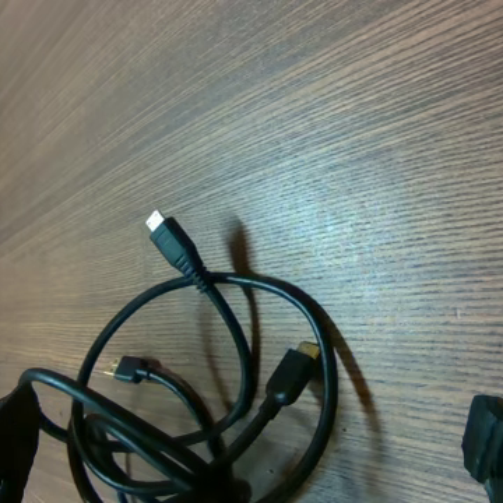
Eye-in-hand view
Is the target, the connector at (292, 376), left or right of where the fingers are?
Right.
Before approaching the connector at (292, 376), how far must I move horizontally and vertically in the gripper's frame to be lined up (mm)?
Right by 13mm, down by 50mm.
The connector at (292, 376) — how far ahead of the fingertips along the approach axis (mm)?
72mm.
